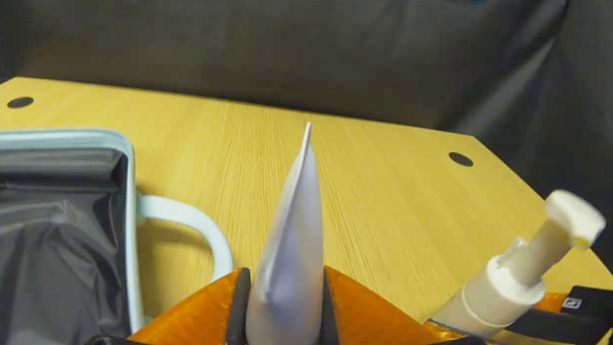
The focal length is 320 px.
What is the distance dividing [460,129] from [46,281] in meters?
0.79

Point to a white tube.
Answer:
(289,264)

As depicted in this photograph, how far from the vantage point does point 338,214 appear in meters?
0.37

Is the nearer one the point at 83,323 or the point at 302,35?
the point at 83,323

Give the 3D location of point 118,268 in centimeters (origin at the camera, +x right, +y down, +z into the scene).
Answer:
(-15.4, 9.6, 21.9)

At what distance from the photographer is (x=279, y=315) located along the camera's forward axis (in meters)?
0.10

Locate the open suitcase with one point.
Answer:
(22, 244)

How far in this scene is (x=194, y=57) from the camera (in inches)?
19.57

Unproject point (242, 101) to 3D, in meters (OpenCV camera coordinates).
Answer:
(-0.121, -0.152, 0.576)

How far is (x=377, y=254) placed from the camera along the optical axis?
0.32m

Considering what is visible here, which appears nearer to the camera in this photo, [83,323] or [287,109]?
[83,323]

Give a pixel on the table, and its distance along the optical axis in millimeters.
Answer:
(388, 195), 426 millimeters

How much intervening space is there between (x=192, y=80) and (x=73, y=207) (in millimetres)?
369

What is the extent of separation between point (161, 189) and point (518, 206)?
567 millimetres

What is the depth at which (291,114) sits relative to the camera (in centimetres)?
58.9

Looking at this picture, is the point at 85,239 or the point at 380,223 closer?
the point at 85,239

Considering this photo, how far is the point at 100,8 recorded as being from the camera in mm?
396

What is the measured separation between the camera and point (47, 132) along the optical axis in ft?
0.76

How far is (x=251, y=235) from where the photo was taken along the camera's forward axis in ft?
1.00

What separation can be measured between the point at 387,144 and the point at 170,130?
375 millimetres
